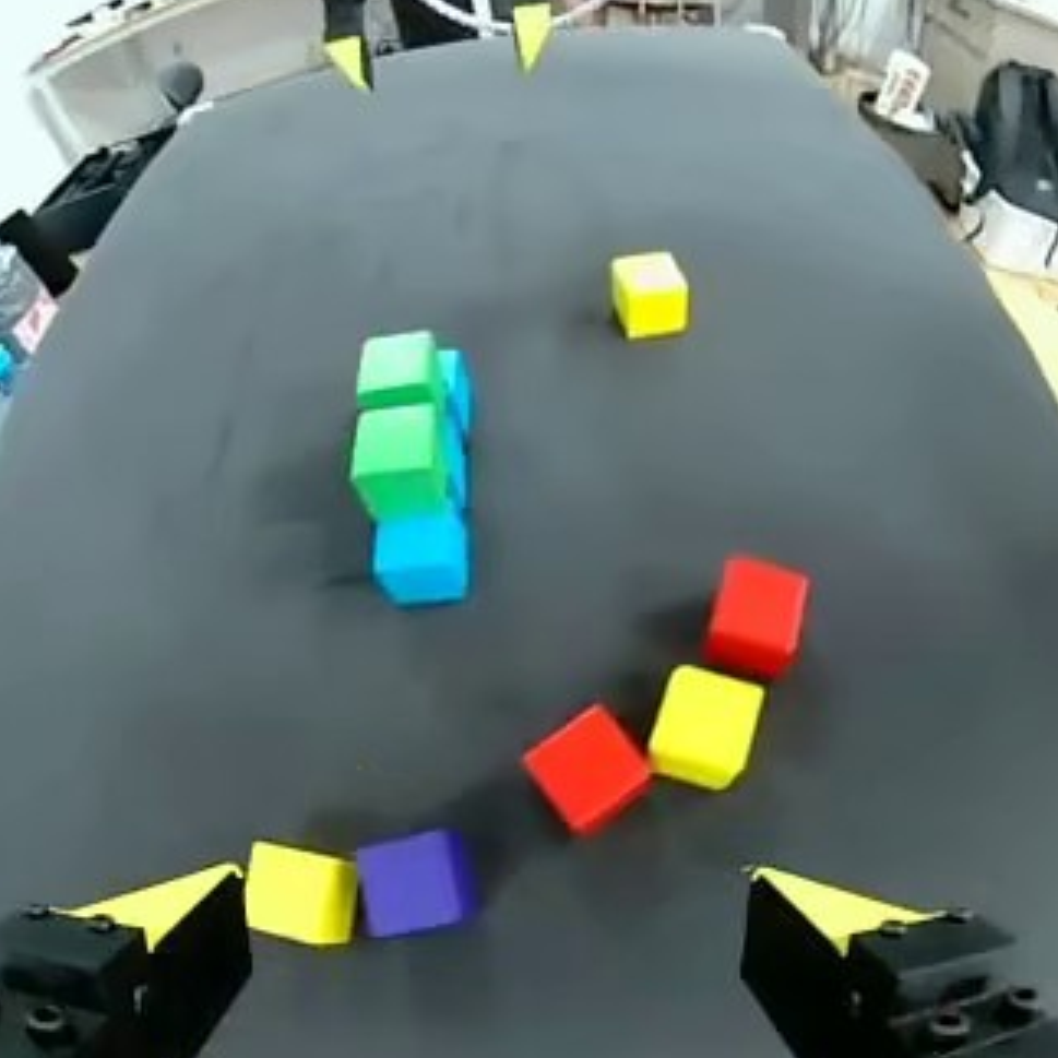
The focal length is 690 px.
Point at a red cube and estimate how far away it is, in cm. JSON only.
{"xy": [758, 620], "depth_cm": 22.5}
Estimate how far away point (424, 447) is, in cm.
23.8
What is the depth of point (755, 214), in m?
0.36
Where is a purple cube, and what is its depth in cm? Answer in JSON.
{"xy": [414, 882], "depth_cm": 20.7}
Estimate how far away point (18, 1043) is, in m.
0.05
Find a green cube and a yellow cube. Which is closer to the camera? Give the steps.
Green cube: at (401, 456), depth ≈ 23.7 cm
Yellow cube: at (705, 725), depth ≈ 21.3 cm
Comparison: 21.3 < 23.7
Answer: yellow cube
